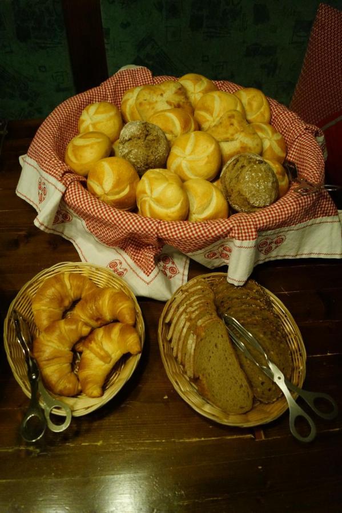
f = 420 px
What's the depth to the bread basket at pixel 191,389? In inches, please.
The camera is 22.2 in from the bread basket at pixel 191,389.
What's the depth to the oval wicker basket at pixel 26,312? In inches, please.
The camera is 24.7 in from the oval wicker basket at pixel 26,312.
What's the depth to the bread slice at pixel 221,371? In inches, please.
The camera is 21.7 in from the bread slice at pixel 221,371.
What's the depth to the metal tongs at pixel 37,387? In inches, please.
The camera is 21.2 in from the metal tongs at pixel 37,387.
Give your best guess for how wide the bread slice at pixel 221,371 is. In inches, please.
Roughly 2.4 in.
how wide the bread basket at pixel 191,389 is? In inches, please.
Around 7.9 in, I'd say.
